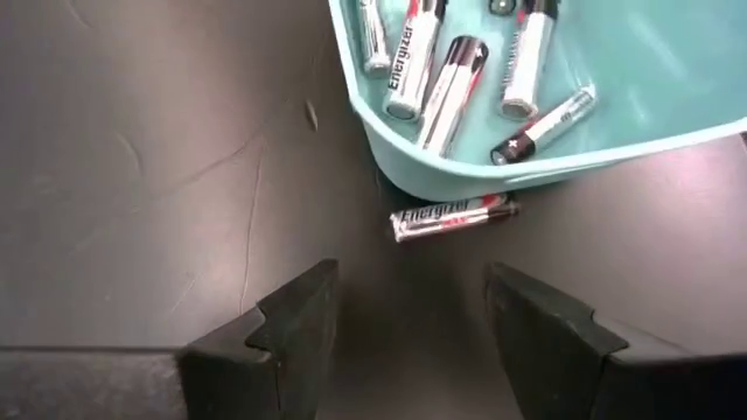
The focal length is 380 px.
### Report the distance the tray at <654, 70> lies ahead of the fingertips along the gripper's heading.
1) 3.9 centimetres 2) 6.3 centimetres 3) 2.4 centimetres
1

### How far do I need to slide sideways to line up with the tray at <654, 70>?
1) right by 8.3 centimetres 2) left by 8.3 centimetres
1

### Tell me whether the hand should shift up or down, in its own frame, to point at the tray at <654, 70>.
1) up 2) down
1

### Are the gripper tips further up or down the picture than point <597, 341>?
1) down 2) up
2

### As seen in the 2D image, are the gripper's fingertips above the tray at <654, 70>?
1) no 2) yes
1

